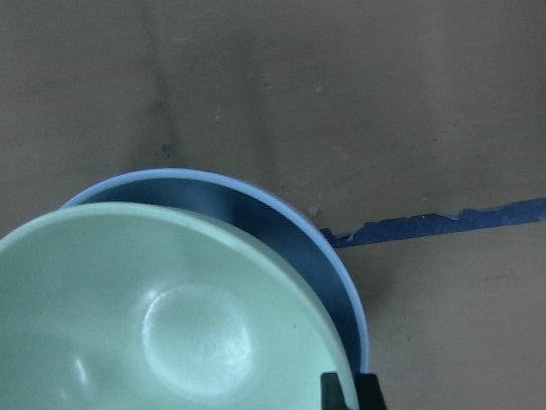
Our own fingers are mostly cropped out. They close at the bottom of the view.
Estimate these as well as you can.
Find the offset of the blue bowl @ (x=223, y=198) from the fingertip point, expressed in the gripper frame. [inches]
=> left 2.0 in, up 2.8 in and forward 1.4 in
